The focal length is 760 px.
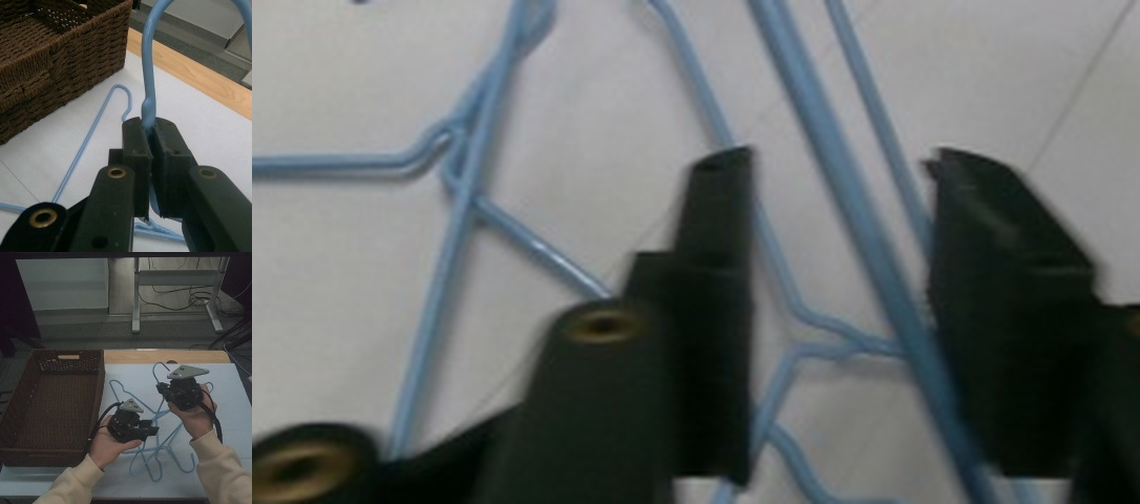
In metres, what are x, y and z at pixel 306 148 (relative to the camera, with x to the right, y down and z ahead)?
(-0.113, -0.030, 0.239)

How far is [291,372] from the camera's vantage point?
0.20 metres

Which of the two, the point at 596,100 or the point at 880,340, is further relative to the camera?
the point at 596,100

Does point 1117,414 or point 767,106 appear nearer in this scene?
point 1117,414

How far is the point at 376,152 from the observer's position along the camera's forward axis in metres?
0.24

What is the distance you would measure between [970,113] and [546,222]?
0.17m

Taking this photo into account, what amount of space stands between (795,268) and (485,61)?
12.6 centimetres

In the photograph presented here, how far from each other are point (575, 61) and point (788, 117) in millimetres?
77

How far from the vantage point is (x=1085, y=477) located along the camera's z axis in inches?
2.87

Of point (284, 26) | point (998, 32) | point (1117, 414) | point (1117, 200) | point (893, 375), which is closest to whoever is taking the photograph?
point (1117, 414)

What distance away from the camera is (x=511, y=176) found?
9.66 inches

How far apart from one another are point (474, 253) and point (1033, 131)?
0.22 metres

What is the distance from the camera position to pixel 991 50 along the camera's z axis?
1.042 feet

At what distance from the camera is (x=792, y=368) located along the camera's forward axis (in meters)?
0.23

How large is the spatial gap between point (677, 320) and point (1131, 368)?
49 millimetres

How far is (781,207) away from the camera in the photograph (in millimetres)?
257

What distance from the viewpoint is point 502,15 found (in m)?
0.28

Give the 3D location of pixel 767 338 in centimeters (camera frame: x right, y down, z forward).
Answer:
(2.2, 2.6, 23.0)

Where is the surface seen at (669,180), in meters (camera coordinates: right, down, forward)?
(-0.008, -0.023, 0.255)

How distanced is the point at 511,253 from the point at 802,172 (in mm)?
101

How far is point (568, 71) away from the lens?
0.27 metres

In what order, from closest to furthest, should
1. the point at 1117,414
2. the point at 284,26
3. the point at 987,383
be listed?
1. the point at 1117,414
2. the point at 987,383
3. the point at 284,26

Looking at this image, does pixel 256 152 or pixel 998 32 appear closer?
pixel 256 152
